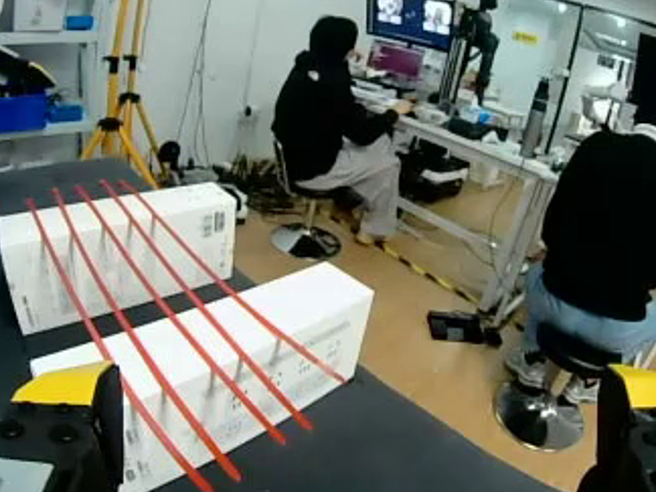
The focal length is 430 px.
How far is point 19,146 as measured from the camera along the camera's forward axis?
1.847 meters

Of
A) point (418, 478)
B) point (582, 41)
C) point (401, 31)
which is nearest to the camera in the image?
point (418, 478)

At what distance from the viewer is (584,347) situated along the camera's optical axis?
107.8 cm

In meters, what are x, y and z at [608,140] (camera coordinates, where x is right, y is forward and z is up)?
(0.795, 0.996, 0.277)

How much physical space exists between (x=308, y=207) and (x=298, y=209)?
0.256 ft

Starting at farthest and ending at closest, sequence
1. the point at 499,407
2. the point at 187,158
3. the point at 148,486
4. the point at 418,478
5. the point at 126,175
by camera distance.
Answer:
the point at 187,158, the point at 499,407, the point at 126,175, the point at 418,478, the point at 148,486

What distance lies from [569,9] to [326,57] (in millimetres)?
4740

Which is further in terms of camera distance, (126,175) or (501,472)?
(126,175)

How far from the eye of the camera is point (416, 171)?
309.0 cm

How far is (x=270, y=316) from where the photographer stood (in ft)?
1.066

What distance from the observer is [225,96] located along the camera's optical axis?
2.779 metres

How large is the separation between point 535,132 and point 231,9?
207.3cm

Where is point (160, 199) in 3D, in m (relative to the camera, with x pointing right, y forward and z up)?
(-0.191, 0.459, 0.048)

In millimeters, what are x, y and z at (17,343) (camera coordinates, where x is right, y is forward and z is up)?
(-325, 352, -113)

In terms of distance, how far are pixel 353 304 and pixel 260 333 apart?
9.0 cm

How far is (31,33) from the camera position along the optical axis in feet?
4.276

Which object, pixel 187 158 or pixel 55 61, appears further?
pixel 187 158

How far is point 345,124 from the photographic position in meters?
1.825

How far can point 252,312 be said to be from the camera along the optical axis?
0.321 meters

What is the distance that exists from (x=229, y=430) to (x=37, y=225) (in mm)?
257

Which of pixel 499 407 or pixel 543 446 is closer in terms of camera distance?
pixel 543 446

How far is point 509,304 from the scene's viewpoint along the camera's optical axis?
1936 mm

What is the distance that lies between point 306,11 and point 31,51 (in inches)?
80.29
